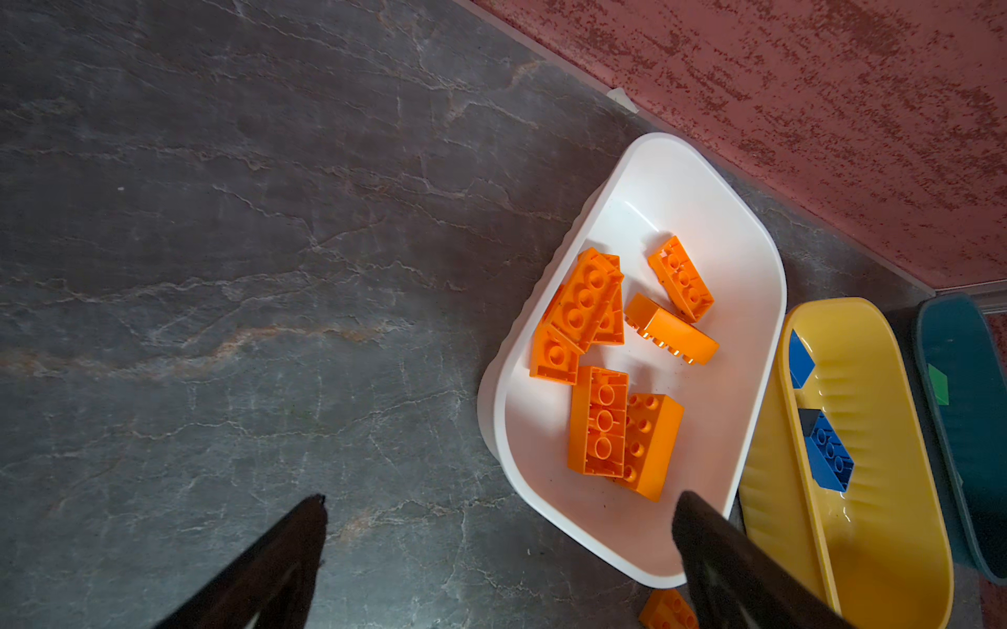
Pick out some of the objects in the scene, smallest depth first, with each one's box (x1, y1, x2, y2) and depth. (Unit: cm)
- orange toy brick: [540, 248, 623, 354], 23.7 cm
- orange toy brick: [613, 394, 684, 502], 24.2 cm
- orange toy brick: [568, 366, 628, 479], 24.3 cm
- orange toy brick: [625, 294, 719, 364], 25.2 cm
- orange toy brick: [593, 254, 625, 345], 26.4 cm
- white plastic bin: [477, 134, 786, 588], 27.4 cm
- orange toy brick: [648, 236, 714, 323], 29.4 cm
- blue toy brick: [789, 331, 815, 389], 30.5 cm
- blue toy brick: [799, 409, 854, 492], 31.7 cm
- yellow plastic bin: [740, 298, 954, 629], 32.0 cm

